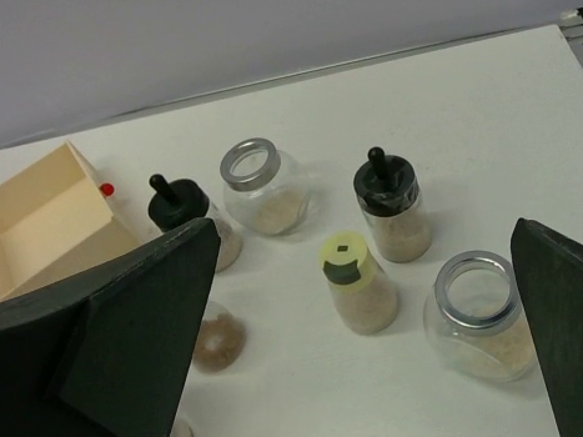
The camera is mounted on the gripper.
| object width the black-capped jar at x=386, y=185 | 5.8 centimeters |
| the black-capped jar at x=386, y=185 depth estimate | 47.1 centimeters |
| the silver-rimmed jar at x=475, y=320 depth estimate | 37.6 centimeters |
